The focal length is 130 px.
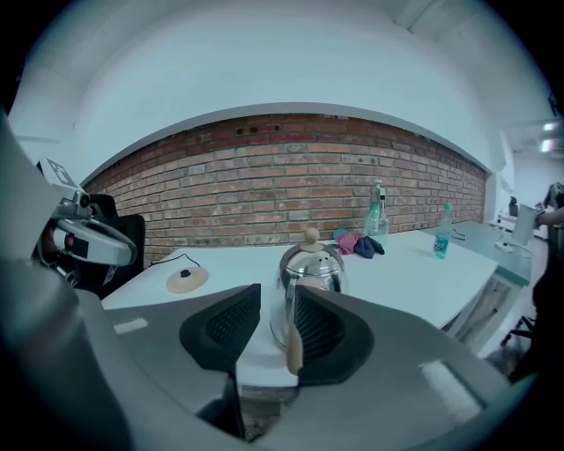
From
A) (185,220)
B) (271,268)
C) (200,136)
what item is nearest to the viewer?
(271,268)

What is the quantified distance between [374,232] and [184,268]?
35.24 inches

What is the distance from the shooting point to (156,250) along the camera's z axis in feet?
2.435

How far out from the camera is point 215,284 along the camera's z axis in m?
0.410

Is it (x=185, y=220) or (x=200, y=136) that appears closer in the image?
(x=200, y=136)

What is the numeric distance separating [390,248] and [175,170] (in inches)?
48.67

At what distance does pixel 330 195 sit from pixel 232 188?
1.700ft

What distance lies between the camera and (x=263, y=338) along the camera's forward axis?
0.735 ft

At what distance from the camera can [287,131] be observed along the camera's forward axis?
2.027 feet

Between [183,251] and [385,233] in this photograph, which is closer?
[385,233]

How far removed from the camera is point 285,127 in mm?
614

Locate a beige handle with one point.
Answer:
(294, 351)

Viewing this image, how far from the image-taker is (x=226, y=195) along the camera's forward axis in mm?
679

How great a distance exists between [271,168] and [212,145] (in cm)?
35.4

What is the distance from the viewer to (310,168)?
653mm

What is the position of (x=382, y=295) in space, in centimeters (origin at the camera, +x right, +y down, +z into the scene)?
(28.4, 21.1, 28.8)

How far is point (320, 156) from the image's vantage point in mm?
641

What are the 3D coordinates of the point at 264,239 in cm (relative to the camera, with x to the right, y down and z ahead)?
(-8.2, 10.6, 72.0)
